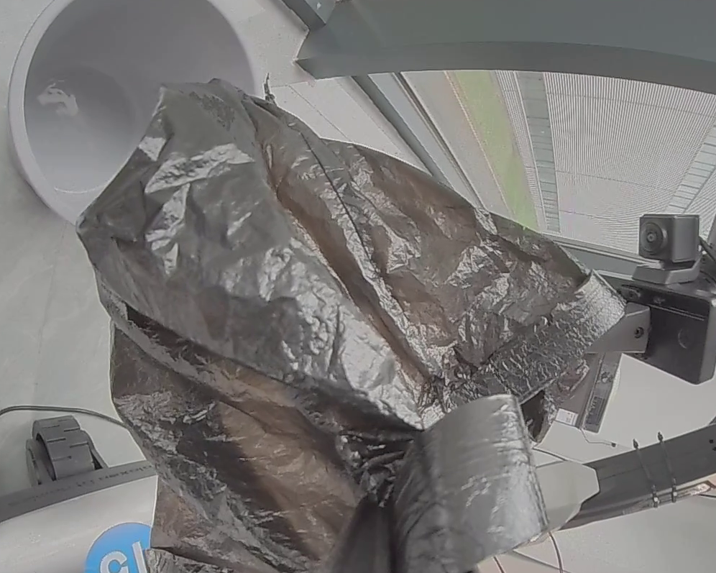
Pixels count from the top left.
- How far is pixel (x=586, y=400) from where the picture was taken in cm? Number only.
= 159.1
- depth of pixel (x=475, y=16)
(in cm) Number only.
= 46.7
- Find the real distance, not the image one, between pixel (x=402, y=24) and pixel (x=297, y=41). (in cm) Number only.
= 21.8
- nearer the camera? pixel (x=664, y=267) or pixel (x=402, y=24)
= pixel (x=664, y=267)
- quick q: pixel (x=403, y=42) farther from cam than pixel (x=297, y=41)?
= No.
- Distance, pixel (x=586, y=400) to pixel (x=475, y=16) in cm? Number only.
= 176.8
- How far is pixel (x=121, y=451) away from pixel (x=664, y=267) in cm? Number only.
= 72.6
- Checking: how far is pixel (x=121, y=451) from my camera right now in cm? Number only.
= 52.4
